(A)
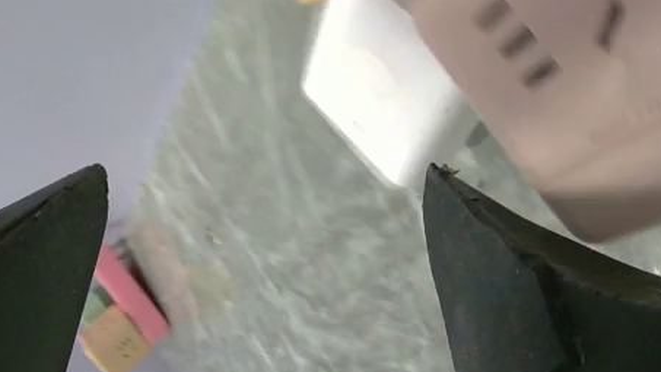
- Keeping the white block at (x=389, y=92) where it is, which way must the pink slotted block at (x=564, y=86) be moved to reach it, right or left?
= left
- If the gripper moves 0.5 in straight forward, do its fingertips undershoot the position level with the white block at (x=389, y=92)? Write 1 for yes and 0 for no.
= 1
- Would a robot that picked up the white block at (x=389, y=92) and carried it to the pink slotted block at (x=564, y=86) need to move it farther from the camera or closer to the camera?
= closer
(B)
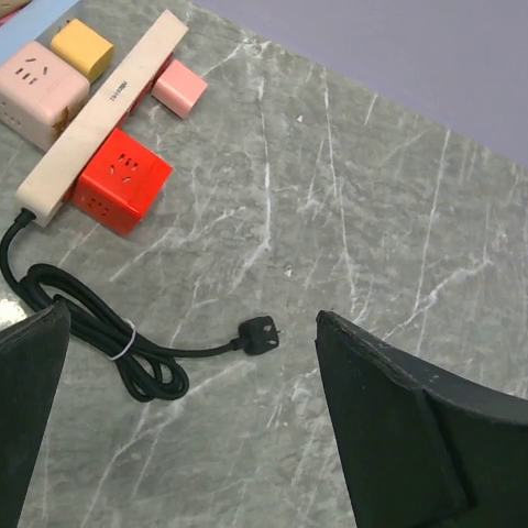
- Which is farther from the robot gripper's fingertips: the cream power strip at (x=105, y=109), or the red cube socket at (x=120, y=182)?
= cream power strip
